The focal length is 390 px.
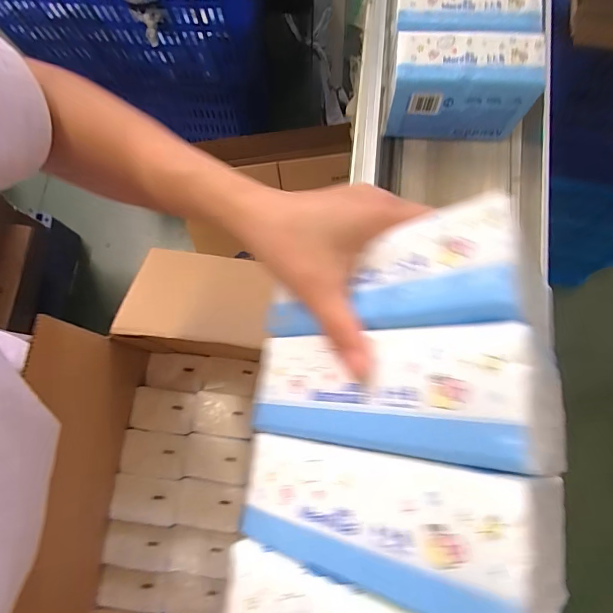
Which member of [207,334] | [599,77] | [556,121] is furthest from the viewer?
[556,121]

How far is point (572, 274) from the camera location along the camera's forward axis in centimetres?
114.6

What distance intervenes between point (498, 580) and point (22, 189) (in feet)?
5.004

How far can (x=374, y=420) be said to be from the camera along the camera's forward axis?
17.8 cm

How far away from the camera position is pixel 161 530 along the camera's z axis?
1.676 ft

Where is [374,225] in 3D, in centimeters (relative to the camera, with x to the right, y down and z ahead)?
(3.6, -4.3, 20.6)

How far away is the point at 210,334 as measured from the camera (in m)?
0.460

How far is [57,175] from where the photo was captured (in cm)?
28.0

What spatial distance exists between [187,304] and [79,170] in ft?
0.788

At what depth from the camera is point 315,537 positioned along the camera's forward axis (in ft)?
0.602

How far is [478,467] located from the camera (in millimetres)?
154

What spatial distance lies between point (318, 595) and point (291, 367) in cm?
10.6

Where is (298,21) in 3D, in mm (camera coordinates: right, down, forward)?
(-28, -1013, 1384)

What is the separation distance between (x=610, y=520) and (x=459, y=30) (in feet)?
4.755

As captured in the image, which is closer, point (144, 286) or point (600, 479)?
point (144, 286)

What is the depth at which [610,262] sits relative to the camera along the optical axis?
3.460 ft

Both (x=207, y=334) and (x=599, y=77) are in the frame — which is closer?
(x=207, y=334)

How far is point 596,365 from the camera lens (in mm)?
1359

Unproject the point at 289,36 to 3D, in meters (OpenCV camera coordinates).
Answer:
(-0.061, -0.980, 1.414)

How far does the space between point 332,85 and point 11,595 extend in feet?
4.786

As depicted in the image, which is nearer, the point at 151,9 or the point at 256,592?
the point at 256,592

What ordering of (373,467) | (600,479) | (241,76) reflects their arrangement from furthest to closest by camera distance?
(600,479)
(241,76)
(373,467)

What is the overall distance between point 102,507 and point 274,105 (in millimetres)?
1491
